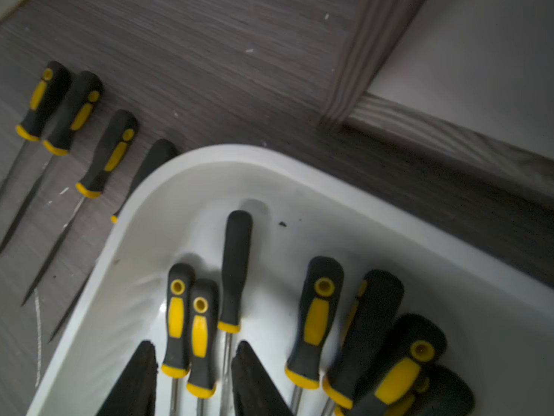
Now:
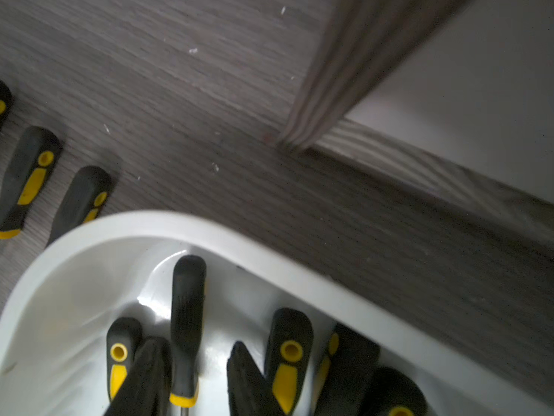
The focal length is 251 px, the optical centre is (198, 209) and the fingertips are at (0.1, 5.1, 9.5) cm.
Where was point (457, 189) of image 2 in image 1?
[473, 152]
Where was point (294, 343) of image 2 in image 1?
[327, 280]
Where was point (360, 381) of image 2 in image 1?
[385, 314]
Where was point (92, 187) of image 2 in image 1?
[166, 154]
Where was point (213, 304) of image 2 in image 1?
[255, 259]
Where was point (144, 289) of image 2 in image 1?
[197, 242]
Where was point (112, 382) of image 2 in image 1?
[170, 312]
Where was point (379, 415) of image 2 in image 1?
[401, 348]
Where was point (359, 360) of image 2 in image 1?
[385, 294]
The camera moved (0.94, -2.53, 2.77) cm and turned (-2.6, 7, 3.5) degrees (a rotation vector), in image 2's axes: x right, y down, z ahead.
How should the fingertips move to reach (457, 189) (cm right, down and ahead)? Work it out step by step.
In image 1: (473, 152)
Lens distortion: small
Corrected for the turn = (473, 152) rotated by (2.6, -7, -3.5) degrees = (412, 133)
Parallax in y = 133 − 189 = -56 px
Pixels from centre = 133 − 209 = -76 px
Depth = (focal length × move down − pixels from centre × move ahead) ÷ parallax = (251 × (-2.53) − (-76) × 2.77) ÷ (-56) = (-635.03 − (-210.52)) ÷ (-56) = -424.51 ÷ (-56) = 7.6 cm
Right of the camera = (x − centre x) × depth ÷ focal length = (457 − 198) × 7.6 ÷ 251 = 7.8 cm
Down from the camera = (y − centre y) × depth ÷ focal length = (189 − 209) × 7.6 ÷ 251 = -0.6 cm
Offset = (right, down, depth) − fingertips = (7.8, -0.6, 7.6) − (0.1, 5.1, 9.5) = (7.7, -5.7, -1.9) cm
Is that point where the fingertips would close? no
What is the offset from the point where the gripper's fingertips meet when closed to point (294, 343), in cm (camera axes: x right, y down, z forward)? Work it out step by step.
In image 1: (327, 280)
Lens distortion: small
Corrected for the turn = (327, 280) rotated by (2.6, -7, -3.5) degrees = (293, 258)
Parallax in y = 258 − 343 = -85 px
Pixels from centre = 258 − 209 = 49 px
Depth = (focal length × move down − pixels from centre × move ahead) ÷ parallax = (251 × (-2.53) − 49 × 2.77) ÷ (-85) = (-635.03 − 135.73) ÷ (-85) = -770.76 ÷ (-85) = 9.1 cm
Right of the camera ≈ 3.5 cm
Down from the camera ≈ 4.5 cm
Offset = (right, down, depth) − fingertips = (3.5, 4.5, 9.1) − (0.1, 5.1, 9.5) = (3.4, -0.6, -0.4) cm
Is that point where the fingertips would close? maybe
